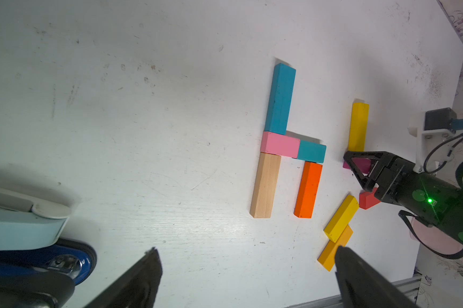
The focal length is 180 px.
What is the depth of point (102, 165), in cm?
18.3
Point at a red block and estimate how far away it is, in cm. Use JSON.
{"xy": [368, 200], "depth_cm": 38.4}
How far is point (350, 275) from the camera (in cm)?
8.5
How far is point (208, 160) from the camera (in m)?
0.23
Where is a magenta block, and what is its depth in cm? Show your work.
Location: (279, 145)
Edge pixels: (278, 155), (282, 135)
Apparent size = √((282 - 278)² + (155 - 135)²) = 20 px
Physical size ≈ 2.8 cm
Distance from the camera = focal length × physical size / apparent size = 180 × 2.8 / 20 = 25.2 cm
